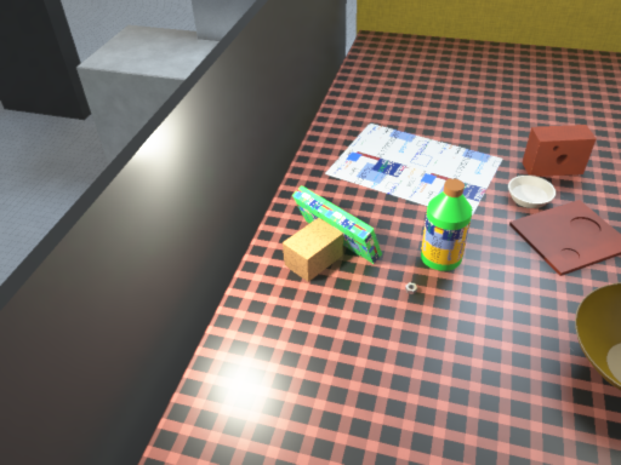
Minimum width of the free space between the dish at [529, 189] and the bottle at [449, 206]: 165mm
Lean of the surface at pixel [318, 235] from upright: 90°
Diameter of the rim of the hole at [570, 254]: 30mm
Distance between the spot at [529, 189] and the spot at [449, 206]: 299mm
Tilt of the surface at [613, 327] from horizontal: 40°
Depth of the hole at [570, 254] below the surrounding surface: 3mm
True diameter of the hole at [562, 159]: 25mm
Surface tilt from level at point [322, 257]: 89°
